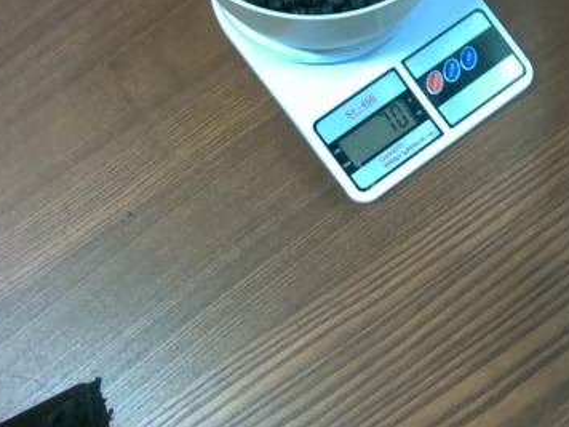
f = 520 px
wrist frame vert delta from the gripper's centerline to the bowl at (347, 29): Up 4.8 cm.
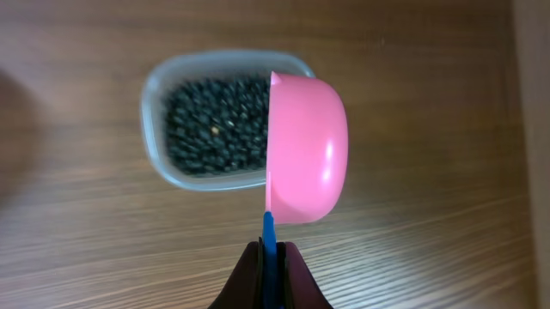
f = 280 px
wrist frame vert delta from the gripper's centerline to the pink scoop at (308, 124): Up 3.4 cm.
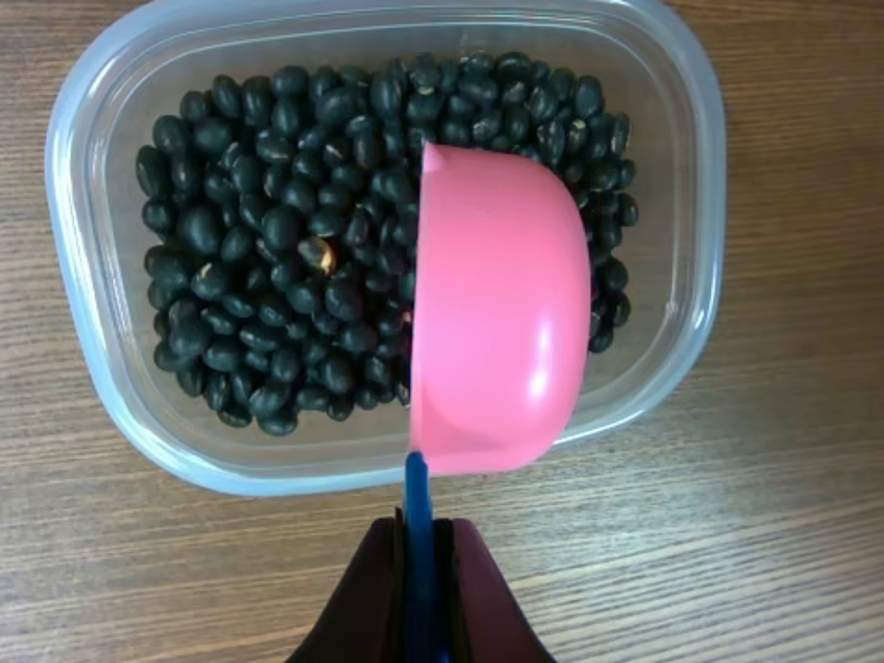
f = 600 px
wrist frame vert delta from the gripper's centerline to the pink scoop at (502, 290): Up 3.0 cm.
